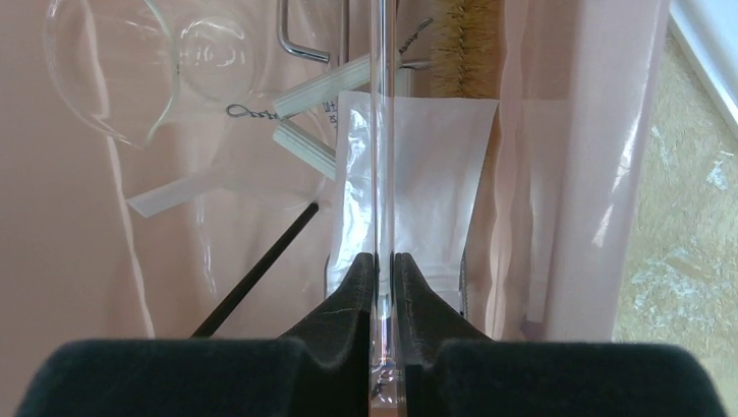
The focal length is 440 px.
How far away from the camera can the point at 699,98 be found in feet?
0.586

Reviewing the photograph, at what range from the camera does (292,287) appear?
0.256m

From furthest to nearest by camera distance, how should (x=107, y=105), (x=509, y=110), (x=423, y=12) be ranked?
(x=107, y=105) → (x=423, y=12) → (x=509, y=110)

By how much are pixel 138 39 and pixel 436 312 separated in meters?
0.197

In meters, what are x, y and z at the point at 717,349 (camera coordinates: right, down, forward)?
(0.171, 0.069, 0.206)

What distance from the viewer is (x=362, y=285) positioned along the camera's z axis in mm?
111

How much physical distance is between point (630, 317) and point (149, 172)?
0.840ft

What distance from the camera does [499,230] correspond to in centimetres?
17.9

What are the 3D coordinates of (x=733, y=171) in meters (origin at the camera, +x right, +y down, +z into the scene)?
(0.158, -0.016, 0.183)

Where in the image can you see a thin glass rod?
(382,119)

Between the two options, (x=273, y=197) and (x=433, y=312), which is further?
(x=273, y=197)

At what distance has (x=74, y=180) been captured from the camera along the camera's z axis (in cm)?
20.0

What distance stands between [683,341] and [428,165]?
162 mm

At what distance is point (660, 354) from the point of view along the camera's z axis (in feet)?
0.108

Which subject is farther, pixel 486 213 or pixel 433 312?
pixel 486 213

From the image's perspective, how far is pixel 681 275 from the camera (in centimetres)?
20.1

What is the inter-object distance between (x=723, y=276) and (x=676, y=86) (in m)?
0.092

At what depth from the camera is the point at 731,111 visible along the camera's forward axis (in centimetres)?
17.3
